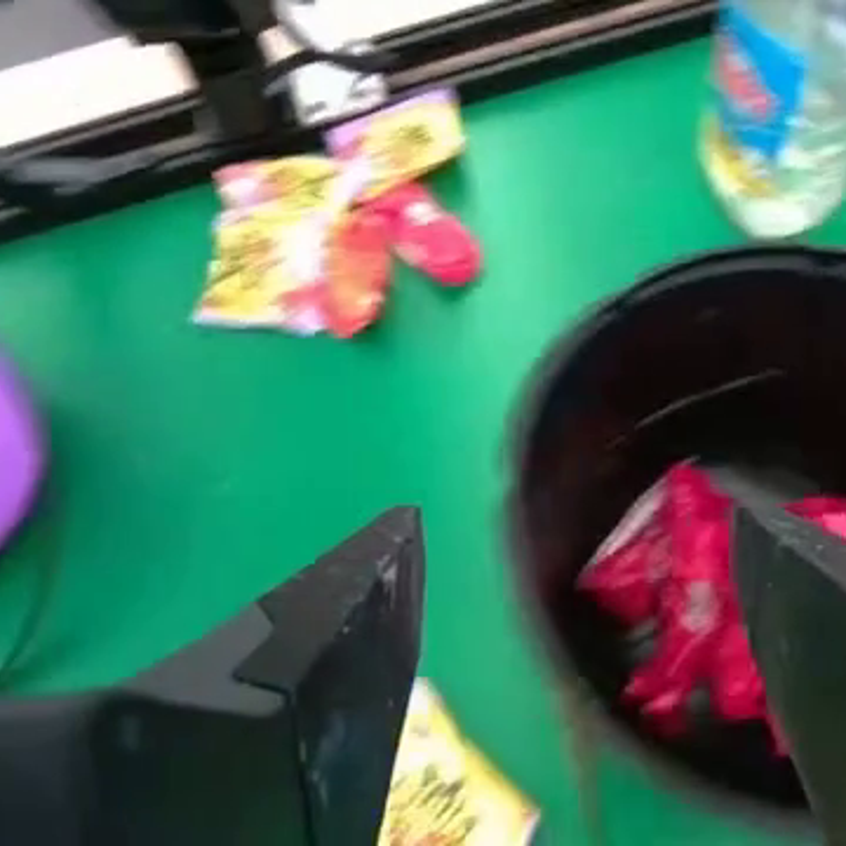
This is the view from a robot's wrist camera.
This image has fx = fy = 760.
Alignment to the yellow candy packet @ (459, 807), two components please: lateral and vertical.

1.0 in left; 7.6 in down

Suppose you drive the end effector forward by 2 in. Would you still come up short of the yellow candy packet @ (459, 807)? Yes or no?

yes

